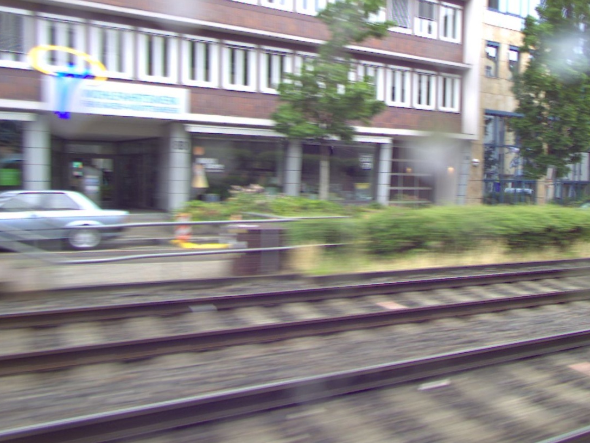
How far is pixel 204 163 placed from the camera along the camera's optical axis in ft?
67.7

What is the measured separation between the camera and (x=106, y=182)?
28.1m

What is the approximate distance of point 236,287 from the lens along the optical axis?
25.5 ft

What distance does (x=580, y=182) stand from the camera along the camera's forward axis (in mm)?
30918

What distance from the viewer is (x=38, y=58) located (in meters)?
17.5

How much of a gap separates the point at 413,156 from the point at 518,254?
54.4ft

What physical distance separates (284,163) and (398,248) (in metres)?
12.0

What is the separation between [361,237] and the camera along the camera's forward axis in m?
10.5

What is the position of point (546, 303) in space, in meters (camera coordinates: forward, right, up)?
(7.09, 3.43, -1.08)

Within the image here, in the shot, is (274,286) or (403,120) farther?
(403,120)

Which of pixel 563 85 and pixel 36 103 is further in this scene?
pixel 563 85

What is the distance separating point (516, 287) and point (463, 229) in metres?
2.61

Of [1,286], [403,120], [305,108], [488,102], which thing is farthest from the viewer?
[488,102]

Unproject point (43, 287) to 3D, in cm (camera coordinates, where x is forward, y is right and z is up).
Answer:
(701, -313, -79)

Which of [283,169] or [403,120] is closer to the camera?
[283,169]

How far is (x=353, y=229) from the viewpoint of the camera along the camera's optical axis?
9.76 metres

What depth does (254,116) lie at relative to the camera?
20.0 m

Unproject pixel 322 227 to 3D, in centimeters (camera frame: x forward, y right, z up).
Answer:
(948, 50, -10)

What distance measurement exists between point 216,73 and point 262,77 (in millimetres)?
1813

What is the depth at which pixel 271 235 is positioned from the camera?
8.58m

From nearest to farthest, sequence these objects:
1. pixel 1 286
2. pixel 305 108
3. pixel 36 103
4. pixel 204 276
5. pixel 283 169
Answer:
pixel 1 286 → pixel 204 276 → pixel 36 103 → pixel 305 108 → pixel 283 169

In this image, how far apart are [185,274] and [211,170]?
536 inches

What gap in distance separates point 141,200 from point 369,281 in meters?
16.3
